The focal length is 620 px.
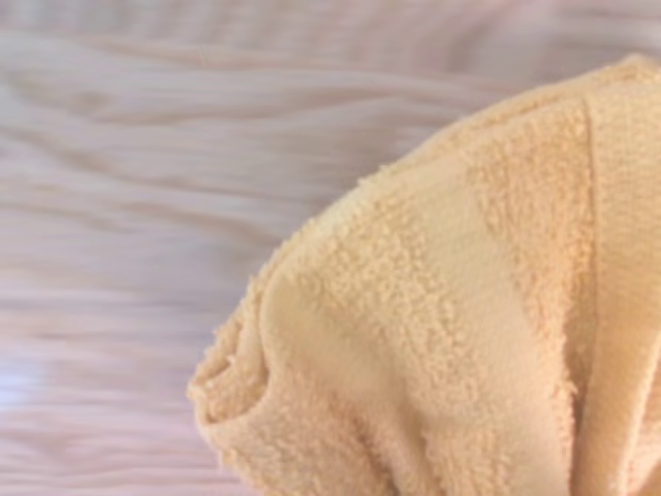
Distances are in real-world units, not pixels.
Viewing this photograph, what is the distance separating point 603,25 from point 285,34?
0.292 ft

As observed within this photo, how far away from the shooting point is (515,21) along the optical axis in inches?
6.83

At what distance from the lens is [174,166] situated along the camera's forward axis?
6.99 inches

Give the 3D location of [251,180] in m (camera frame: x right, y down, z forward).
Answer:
(-0.025, -0.021, 0.178)

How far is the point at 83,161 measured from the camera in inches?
6.98

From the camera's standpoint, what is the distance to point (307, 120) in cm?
17.6

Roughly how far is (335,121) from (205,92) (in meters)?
0.037

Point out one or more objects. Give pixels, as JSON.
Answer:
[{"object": "yellow terry cloth", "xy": [454, 332]}]

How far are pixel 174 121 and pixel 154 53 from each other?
0.73 inches

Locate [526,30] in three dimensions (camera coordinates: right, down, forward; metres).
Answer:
(0.052, -0.062, 0.174)

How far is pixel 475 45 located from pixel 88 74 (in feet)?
0.351

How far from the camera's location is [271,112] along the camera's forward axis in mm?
174

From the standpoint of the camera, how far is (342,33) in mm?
170

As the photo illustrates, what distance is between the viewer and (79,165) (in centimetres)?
17.8

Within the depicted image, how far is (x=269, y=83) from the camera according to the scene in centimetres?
17.2
